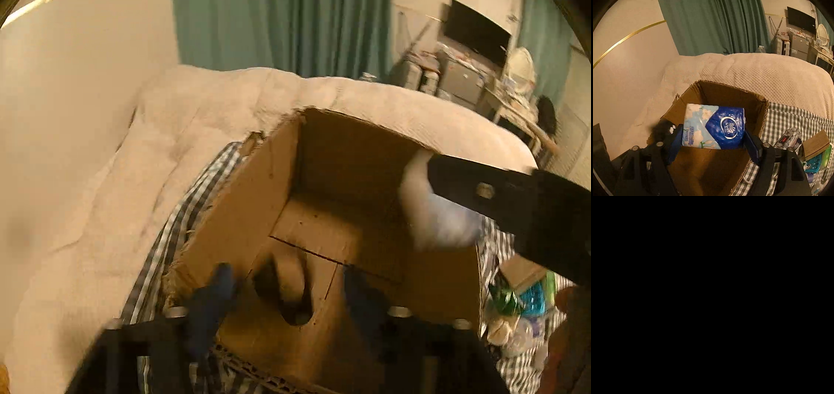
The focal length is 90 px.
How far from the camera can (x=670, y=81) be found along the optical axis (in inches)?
23.08

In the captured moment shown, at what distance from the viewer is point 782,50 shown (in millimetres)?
1125

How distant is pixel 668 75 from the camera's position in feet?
2.072

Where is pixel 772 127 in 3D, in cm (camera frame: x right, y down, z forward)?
(20.9, 9.2, 27.1)

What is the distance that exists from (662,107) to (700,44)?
1076 millimetres

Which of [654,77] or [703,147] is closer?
[703,147]

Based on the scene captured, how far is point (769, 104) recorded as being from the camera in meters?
0.313

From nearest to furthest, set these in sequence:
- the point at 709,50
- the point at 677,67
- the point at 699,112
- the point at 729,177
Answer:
1. the point at 699,112
2. the point at 729,177
3. the point at 677,67
4. the point at 709,50

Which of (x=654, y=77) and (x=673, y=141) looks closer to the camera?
(x=673, y=141)

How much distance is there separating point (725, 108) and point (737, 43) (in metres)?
2.327

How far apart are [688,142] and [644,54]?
2.600 ft

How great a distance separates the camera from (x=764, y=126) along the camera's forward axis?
28.3 cm

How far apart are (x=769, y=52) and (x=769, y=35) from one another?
1.254 ft

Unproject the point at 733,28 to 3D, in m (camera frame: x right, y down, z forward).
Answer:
(0.455, -1.646, 1.602)

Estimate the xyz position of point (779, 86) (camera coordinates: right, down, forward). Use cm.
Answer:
(27.9, -6.3, 31.9)

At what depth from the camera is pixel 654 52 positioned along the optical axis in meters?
0.595

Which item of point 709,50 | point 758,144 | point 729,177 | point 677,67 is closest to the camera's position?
point 758,144

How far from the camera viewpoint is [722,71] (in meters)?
0.467

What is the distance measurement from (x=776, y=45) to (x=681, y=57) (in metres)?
1.628

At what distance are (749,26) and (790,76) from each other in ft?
6.220

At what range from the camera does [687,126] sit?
99mm

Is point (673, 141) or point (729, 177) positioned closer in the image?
point (673, 141)

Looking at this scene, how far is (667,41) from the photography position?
675mm
